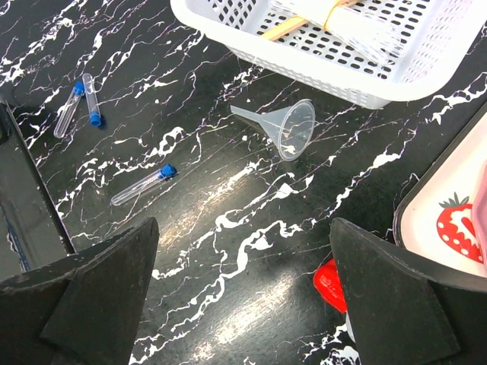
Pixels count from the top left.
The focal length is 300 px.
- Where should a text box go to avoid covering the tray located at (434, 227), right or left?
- left
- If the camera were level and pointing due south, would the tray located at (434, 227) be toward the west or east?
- west
